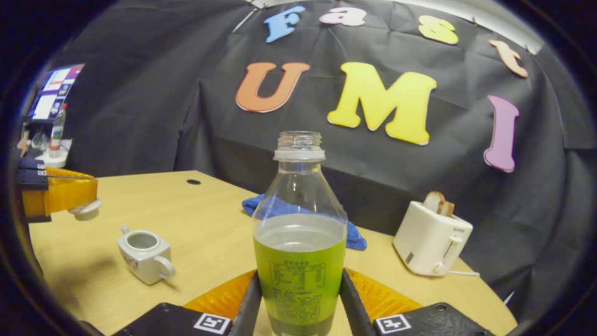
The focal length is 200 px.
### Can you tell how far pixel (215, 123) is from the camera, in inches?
Approx. 34.9 in

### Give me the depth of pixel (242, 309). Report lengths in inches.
Approx. 2.9 in

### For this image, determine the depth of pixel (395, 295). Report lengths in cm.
Approx. 8.1 cm

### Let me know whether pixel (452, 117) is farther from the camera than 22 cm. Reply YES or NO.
YES

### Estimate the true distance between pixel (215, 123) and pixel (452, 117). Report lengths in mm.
Approx. 1013 mm

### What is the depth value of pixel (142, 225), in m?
Approx. 0.313 m

